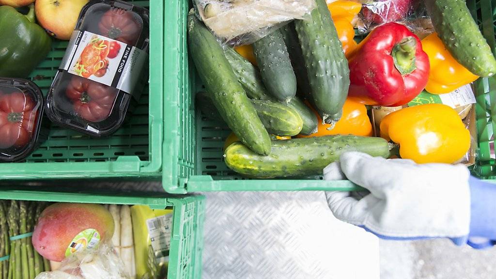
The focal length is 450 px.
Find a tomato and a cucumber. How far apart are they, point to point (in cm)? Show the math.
Tomato: pixel (90, 99), depth ~ 52.4 cm
Cucumber: pixel (300, 156), depth ~ 49.5 cm
Gap in the image plane ~ 25.0 cm
Depth gap = 52.4 - 49.5 = 2.9 cm
Total distance = sqrt(gap in the image plane**2 + depth gap**2) = sqrt(25.0**2 + 2.9**2) = 25.2 cm
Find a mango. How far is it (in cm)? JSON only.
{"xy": [70, 229], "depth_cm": 60.4}
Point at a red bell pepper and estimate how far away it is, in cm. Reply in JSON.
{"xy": [389, 67], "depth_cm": 50.5}
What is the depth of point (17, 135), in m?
0.53
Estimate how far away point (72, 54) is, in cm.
52.3
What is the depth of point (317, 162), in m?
0.50
